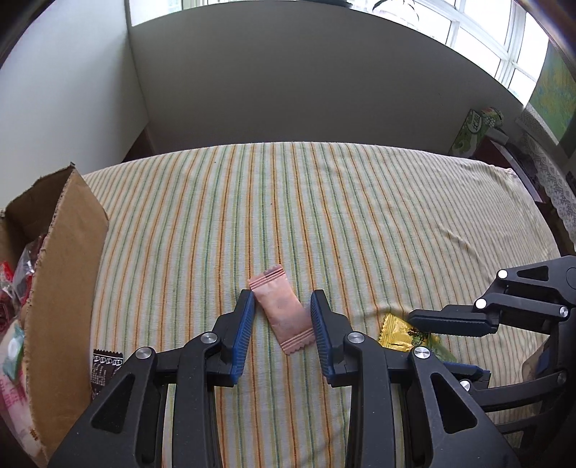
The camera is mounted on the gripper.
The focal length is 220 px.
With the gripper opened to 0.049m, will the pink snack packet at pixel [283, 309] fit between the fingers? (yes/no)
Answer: Yes
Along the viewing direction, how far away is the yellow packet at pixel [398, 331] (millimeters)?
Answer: ~115mm
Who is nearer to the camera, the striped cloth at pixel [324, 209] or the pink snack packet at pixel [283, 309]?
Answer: The pink snack packet
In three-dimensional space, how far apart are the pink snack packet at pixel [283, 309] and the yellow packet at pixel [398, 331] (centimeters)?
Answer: ~7.3cm
